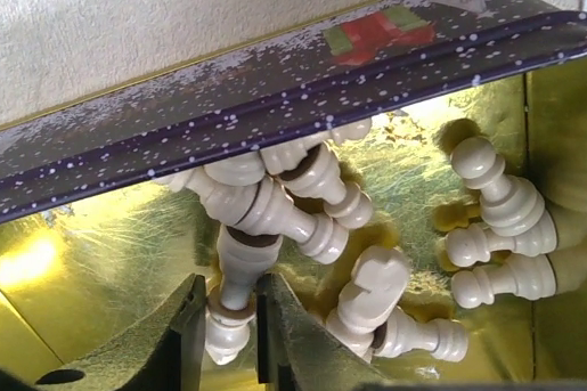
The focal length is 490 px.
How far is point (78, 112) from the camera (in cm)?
12.2
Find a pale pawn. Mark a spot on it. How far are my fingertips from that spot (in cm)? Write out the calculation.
Where the fingertips would meet: at (237, 283), depth ~ 14.8 cm
Pale pawn: at (523, 278), depth ~ 14.3 cm
Ahead = object depth - fingertip depth = 14.3 - 14.8 = -0.5 cm
Right of the fingertips ~ 8.4 cm
Down from the fingertips ~ -0.2 cm
Straight-line distance = sqrt(ahead**2 + right**2 + down**2) = sqrt((-0.5)**2 + 8.4**2 + (-0.2)**2) = 8.4 cm
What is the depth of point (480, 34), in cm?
7.8
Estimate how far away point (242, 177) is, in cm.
11.7
